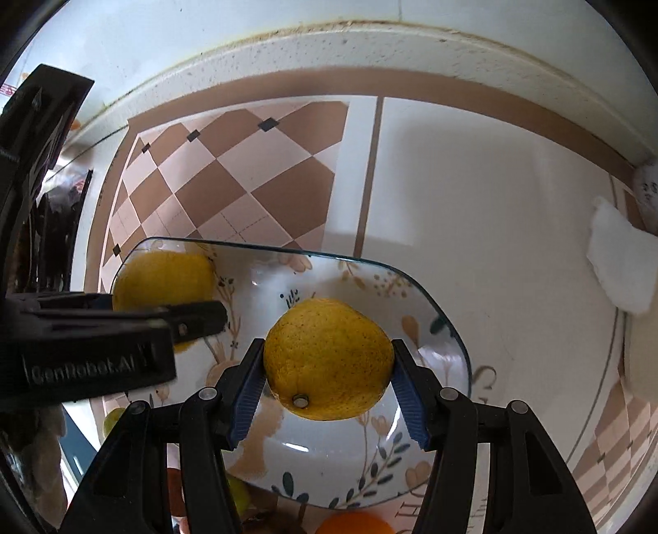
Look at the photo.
Input: Please report the distance between the lens and pixel (379, 452).
Output: ~12.6 centimetres.
Input: Determine whether the plate seen at (370, 288) is positioned farther from the camera than pixel (247, 331).
Output: No.
Input: How far off is pixel (322, 210) from whoever took this picture?
Output: ~15.2 centimetres.
Input: For my depth test, please say which of pixel (365, 447) and pixel (183, 352) is the farther object.
Output: Pixel (183, 352).
Input: depth of pixel (234, 74)
Output: ~16.5 centimetres.
